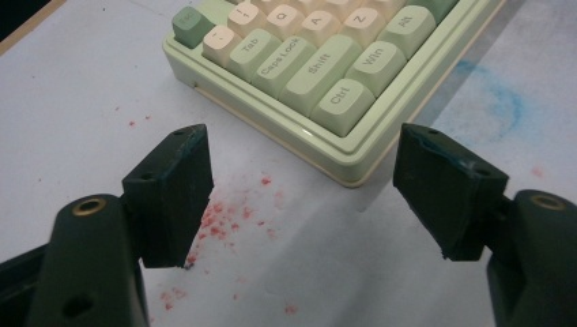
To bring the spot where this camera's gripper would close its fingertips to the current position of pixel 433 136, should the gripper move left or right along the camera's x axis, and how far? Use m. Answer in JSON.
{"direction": "right", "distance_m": 0.040}

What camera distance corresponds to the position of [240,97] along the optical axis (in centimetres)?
14.3

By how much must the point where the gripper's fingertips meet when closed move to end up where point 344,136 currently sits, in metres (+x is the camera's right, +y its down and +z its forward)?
(0.018, -0.006, 0.013)

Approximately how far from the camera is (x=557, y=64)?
0.426 ft

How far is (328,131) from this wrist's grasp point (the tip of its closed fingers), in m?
0.022

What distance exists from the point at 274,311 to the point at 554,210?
96mm

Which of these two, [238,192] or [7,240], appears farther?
[7,240]

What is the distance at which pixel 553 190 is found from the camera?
0.109 metres

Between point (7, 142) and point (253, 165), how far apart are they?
21.1 cm

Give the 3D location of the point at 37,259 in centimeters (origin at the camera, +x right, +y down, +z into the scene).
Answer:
(-5.3, 2.0, 6.1)

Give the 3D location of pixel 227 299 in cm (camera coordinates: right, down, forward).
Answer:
(-2.6, 5.7, 12.5)

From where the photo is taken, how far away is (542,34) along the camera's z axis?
13.8 cm

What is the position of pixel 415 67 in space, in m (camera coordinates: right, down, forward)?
(0.054, -0.041, 0.124)

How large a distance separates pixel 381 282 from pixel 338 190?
1.64 inches

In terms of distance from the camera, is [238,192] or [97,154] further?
[97,154]

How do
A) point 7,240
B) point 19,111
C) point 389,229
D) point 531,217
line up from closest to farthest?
point 531,217 → point 389,229 → point 7,240 → point 19,111

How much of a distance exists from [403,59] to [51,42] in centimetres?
32.6

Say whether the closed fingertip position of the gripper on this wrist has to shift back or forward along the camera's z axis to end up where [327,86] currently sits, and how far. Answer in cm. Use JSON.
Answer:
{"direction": "forward", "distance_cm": 1.9}

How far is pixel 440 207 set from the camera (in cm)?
8.5

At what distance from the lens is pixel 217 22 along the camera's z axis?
16.9 centimetres

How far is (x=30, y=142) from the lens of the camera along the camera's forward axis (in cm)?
21.6

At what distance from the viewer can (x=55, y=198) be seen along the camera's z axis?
0.595ft

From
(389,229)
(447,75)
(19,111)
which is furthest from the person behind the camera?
(19,111)

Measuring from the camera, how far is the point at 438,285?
106mm

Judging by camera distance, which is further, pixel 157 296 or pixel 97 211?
pixel 157 296

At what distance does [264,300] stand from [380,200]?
0.207 ft

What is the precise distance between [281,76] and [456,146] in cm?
7.9
